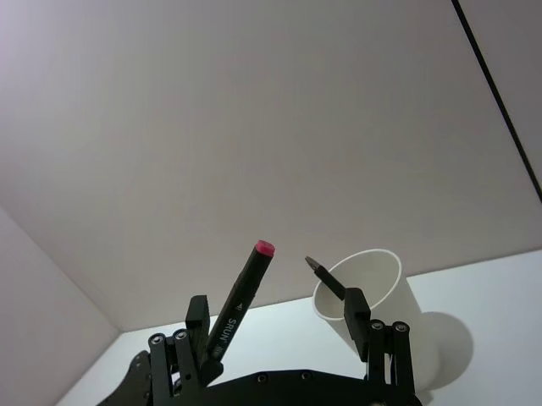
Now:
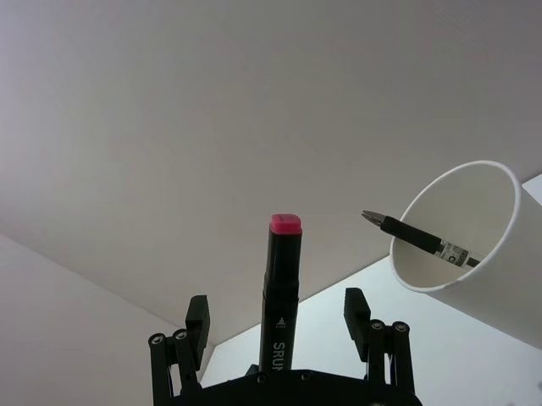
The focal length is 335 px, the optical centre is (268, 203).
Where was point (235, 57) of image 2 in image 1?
[255, 113]
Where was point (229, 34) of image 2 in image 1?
[258, 96]
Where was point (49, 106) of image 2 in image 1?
[82, 75]
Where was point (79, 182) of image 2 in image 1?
[70, 143]
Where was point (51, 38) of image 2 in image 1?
[117, 33]
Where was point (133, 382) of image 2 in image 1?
[28, 343]
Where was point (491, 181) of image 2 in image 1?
[389, 265]
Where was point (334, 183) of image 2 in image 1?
[288, 227]
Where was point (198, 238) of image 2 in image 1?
[157, 229]
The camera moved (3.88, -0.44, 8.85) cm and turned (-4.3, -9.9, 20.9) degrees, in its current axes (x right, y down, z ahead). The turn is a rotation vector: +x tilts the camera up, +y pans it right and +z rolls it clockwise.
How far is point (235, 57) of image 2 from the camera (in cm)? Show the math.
Match in image 1: (255, 113)
Lens distortion: small
Corrected for the turn = (255, 113) rotated by (4.3, 9.9, -20.9) degrees = (275, 86)
Parallax in x = 275 - 235 = 40 px
Pixels from centre = 275 - 268 = 7 px
Depth = (focal length * move right - pixels from centre * move ahead) / parallax = (335 * 3.88 - 7 * 8.85) / 40 = (1299.8 - 61.95) / 40 = 1237.85 / 40 = 30.9 cm
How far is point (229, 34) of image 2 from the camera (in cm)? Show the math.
Match in image 1: (258, 96)
Lens distortion: small
Corrected for the turn = (258, 96) rotated by (4.3, 9.9, -20.9) degrees = (272, 69)
Parallax in x = 272 - 229 = 43 px
Pixels from centre = 272 - 268 = 4 px
Depth = (focal length * move right - pixels from centre * move ahead) / parallax = (335 * 3.88 - 4 * 8.85) / 43 = (1299.8 - 35.4) / 43 = 1264.4 / 43 = 29.4 cm
